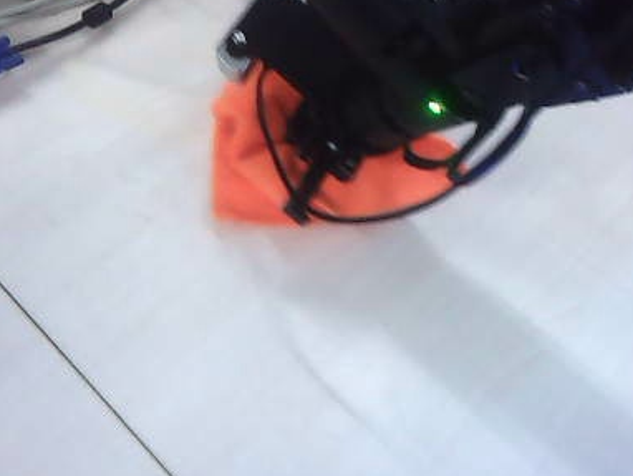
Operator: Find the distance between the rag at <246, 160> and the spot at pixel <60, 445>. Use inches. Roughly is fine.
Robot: approx. 8 inches
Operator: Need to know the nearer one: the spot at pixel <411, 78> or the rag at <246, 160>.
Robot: the spot at pixel <411, 78>
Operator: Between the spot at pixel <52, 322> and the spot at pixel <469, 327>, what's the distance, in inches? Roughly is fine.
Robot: approx. 11 inches
